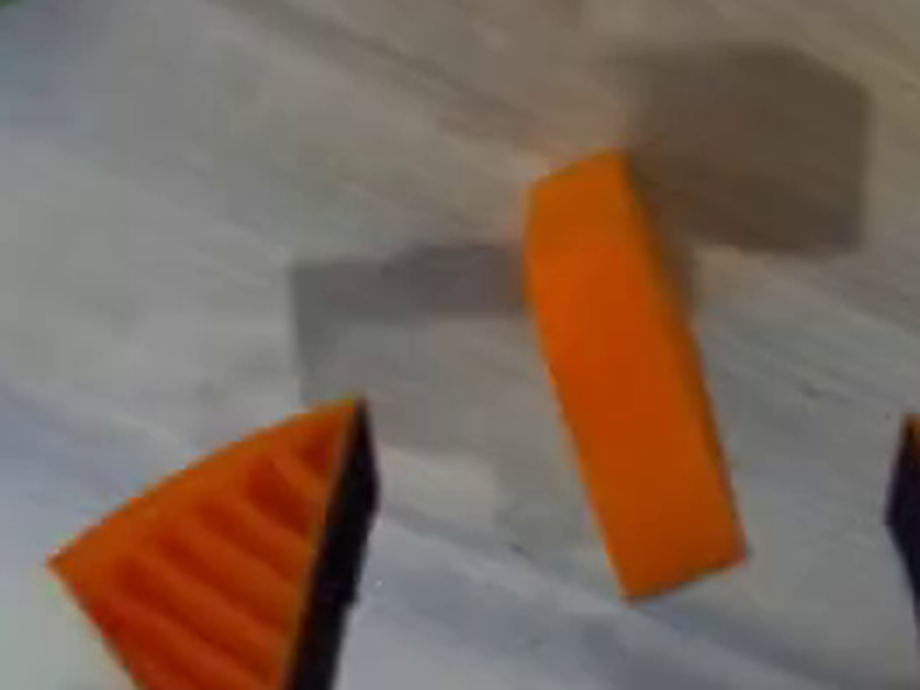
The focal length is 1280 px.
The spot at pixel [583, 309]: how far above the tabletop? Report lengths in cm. 5.8 cm.
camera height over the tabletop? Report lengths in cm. 24.5 cm.
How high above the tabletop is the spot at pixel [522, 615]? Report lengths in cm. 0.0 cm.
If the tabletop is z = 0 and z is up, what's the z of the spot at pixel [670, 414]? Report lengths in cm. 7.4 cm.
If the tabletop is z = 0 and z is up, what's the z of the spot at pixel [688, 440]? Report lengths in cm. 7.8 cm.
